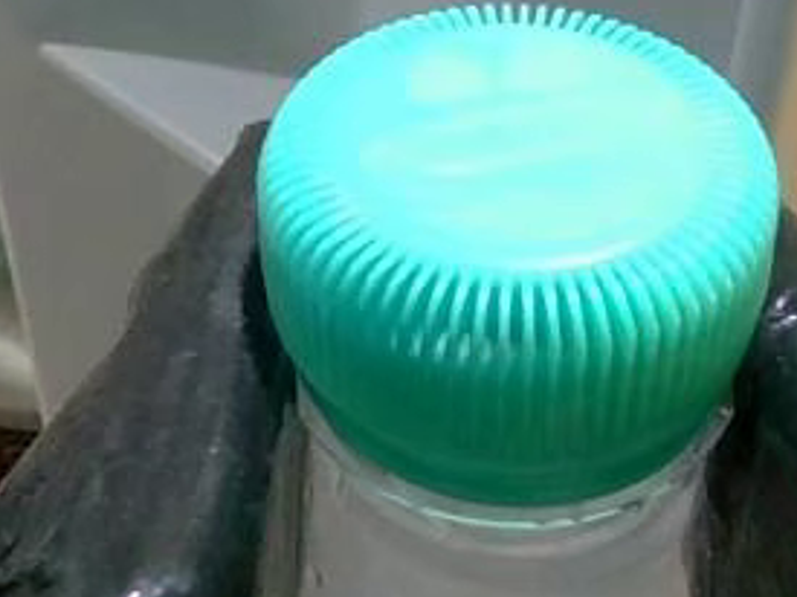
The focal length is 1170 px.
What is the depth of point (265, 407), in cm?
6.5
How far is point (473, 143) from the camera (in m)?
0.071
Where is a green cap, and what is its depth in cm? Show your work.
Location: (517, 201)
Endpoints: (258, 211), (761, 295)
Size in the image = √((761 - 258)² + (295 - 211)²) = 510 px
Physical size ≈ 3.0 cm
Depth = focal length × physical size / size in the image = 1170 × 3.0 / 510 = 6.9 cm
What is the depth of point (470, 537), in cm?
7.3
